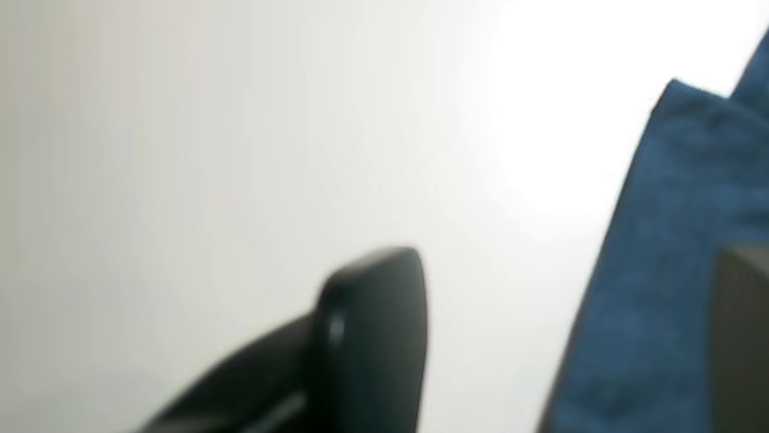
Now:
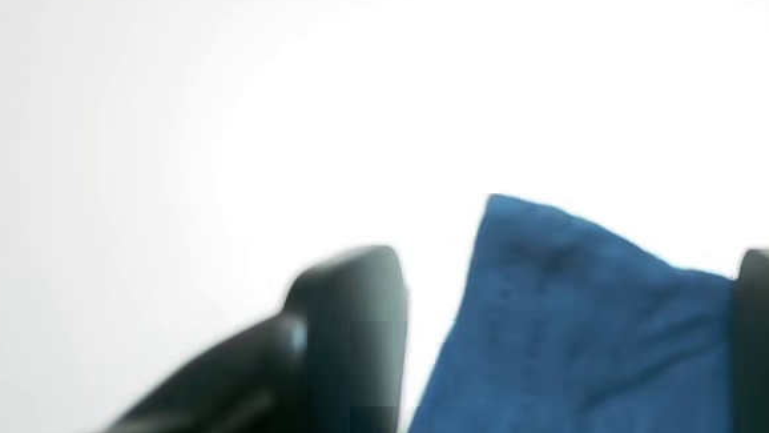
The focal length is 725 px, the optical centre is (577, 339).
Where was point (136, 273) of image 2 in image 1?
out of view
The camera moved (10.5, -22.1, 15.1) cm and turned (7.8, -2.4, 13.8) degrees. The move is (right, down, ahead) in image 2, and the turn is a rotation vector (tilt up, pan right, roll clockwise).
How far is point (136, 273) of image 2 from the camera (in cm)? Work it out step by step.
In image 1: out of view, so can't triangulate
Estimated depth ≈ 11.9 cm
